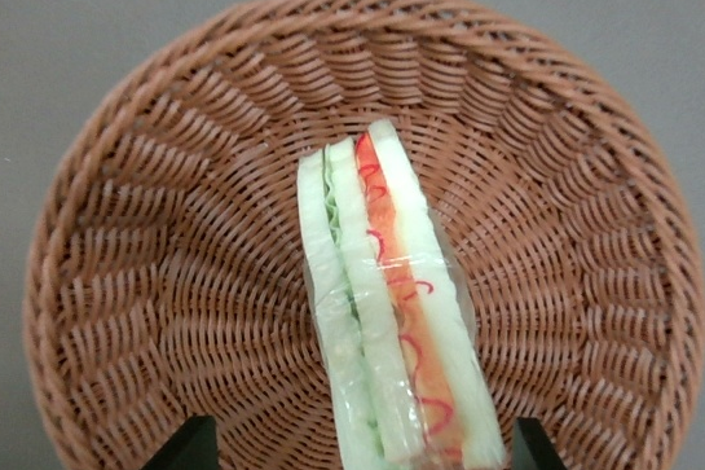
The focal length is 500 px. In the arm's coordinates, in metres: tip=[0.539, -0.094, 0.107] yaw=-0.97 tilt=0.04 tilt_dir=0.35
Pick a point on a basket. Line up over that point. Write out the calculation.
Basket: pixel (157, 271)
Where the gripper would land: (368, 425)
Offset right in the image ≈ -0.112 m
Offset up in the image ≈ 0.039 m
Image right, in the arm's axes = (cos(yaw), sin(yaw)) = (cos(-0.97), sin(-0.97)) = (0.565, -0.825)
Image up, in the arm's axes = (-sin(yaw), cos(yaw)) = (0.825, 0.565)
Move = offset right · image right + offset up · image up = -0.112 · (0.565, -0.825) + 0.039 · (0.825, 0.565) = (-0.031, 0.114) m
Goal = tip + move = (0.539, -0.094) + (-0.031, 0.114) = (0.508, 0.020) m
Distance to move = √((-0.031)² + 0.114²) = 0.118 m
Lined up already (within 0.02 m)? 0.118 ≥ 0.02, so no
